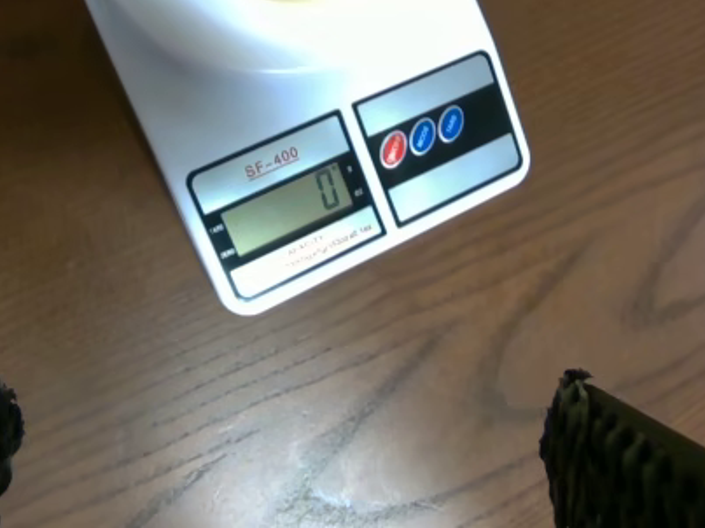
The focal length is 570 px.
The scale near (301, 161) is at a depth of 23 cm.
